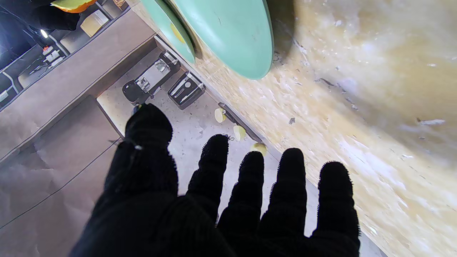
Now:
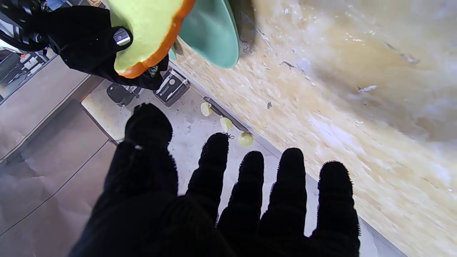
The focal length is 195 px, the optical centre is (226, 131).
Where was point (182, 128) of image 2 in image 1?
[194, 133]
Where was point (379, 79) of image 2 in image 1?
[452, 114]
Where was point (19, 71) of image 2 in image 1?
[41, 63]
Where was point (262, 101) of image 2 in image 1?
[284, 115]
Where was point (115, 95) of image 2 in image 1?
[130, 94]
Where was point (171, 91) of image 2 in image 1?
[186, 94]
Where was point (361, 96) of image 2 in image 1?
[420, 129]
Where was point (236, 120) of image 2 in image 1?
[250, 129]
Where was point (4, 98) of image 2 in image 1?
[24, 88]
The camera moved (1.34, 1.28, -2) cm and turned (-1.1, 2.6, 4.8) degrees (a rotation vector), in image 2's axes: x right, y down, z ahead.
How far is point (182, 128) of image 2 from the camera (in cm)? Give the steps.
In image 1: (194, 133)
Lens distortion: small
With the camera's turn undone = (194, 133) rotated by (1.1, -2.6, -4.8) degrees = (185, 132)
Shift in y = 132 − 128 = 4 px, too small to triangulate
Depth by eye ≈ 62.1 cm
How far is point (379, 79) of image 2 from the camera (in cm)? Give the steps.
In image 1: (452, 114)
Lens distortion: too large to triangulate
Depth by eye ≈ 12.3 cm
